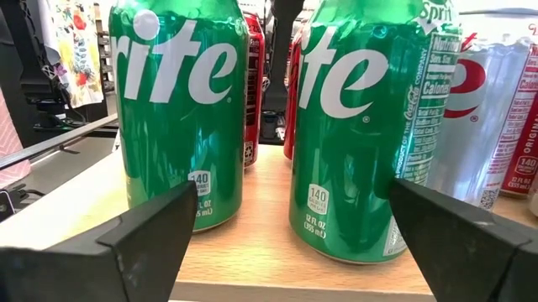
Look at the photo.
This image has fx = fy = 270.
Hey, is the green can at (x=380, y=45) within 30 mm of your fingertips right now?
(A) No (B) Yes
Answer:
A
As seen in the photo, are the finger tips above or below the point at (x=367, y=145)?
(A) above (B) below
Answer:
B
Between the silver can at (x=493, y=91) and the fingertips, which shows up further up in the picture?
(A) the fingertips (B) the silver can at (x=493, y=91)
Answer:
B
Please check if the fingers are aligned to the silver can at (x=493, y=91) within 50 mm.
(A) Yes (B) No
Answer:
B
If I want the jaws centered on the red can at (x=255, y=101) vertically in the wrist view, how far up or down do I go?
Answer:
Up 19 mm
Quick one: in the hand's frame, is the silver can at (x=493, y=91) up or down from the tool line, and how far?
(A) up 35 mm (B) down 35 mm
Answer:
A
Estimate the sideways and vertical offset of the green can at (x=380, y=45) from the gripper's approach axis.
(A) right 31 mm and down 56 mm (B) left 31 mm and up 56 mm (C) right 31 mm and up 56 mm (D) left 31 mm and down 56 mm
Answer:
C
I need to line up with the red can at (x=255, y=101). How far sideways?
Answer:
Left 19 mm
